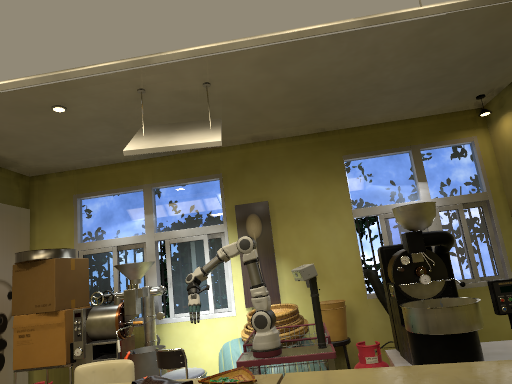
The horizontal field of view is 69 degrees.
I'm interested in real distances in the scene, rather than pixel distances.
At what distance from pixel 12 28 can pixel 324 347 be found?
2.329 metres

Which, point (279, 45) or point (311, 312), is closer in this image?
point (279, 45)

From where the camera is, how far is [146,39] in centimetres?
210.8

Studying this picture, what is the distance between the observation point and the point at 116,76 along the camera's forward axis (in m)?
2.515

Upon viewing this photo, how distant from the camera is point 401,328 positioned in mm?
2887

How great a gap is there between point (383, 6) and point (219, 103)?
1.468 metres

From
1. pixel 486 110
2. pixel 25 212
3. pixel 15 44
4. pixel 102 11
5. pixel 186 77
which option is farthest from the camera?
pixel 25 212

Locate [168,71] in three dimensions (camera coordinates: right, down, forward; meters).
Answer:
(-0.596, -0.821, 2.530)

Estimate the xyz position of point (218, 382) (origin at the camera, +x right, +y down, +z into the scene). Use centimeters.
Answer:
(-16.5, 83.7, 163.2)

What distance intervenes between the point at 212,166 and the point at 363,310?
215.9 centimetres

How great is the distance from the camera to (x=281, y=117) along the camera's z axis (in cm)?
352.6

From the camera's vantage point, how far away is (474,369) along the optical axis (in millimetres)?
1495

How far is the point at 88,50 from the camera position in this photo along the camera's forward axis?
214.3 cm

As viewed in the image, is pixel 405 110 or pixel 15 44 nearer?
pixel 15 44

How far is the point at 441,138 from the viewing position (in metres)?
3.876

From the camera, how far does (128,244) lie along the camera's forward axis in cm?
404.5

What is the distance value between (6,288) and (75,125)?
75.46 inches

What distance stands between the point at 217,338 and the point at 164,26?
2941mm

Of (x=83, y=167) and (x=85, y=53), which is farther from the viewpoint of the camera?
(x=83, y=167)

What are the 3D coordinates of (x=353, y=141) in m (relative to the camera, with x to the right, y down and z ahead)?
(1.045, -0.541, 3.979)

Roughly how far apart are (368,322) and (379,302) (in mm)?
221

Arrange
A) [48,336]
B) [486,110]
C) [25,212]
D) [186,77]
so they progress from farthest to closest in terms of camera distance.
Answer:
[25,212]
[486,110]
[48,336]
[186,77]

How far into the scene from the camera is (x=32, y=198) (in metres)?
4.292
